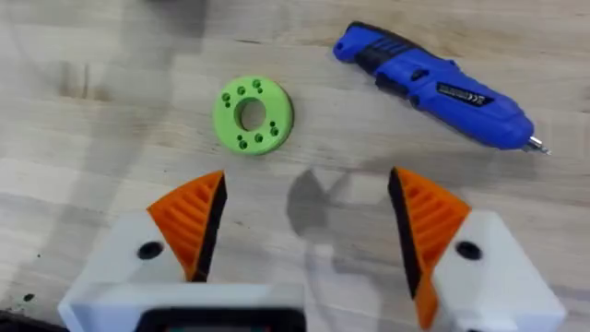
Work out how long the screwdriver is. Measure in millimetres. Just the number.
218

